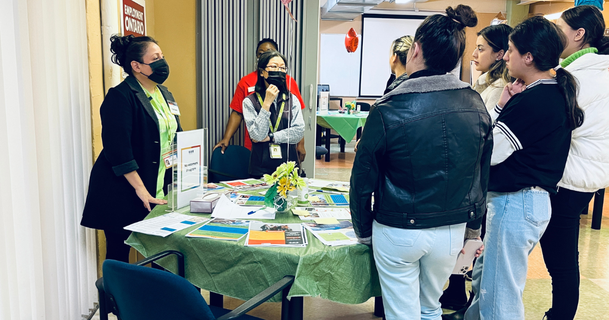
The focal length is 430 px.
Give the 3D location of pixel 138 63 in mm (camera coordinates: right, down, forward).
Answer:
(-883, -513, 2312)

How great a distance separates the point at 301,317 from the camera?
171cm

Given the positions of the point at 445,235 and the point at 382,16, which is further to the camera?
the point at 382,16

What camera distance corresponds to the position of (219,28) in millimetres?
4391

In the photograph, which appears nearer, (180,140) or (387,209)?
(387,209)

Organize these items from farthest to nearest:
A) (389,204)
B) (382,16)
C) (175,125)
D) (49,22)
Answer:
(382,16), (175,125), (49,22), (389,204)

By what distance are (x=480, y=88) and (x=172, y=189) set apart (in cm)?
197

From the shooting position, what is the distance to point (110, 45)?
264 centimetres

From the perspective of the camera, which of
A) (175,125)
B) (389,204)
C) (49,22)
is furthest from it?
(175,125)

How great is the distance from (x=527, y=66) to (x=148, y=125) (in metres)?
1.84

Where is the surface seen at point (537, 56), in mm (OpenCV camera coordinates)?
(951, -422, 1772)

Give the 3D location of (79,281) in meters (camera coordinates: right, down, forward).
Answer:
(-1.28, 0.69, 2.47)

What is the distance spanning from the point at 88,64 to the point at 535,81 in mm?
2328

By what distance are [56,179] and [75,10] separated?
0.90m

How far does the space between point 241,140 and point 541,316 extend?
10.1 ft

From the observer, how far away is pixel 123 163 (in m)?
2.18

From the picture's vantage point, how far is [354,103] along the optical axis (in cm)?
830

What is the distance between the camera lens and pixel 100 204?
222 cm

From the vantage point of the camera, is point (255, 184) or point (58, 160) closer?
point (58, 160)

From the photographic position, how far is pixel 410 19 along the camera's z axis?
34.9ft

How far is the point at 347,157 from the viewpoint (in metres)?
8.80

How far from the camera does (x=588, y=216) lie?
500 centimetres

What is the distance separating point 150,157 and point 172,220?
1.60ft
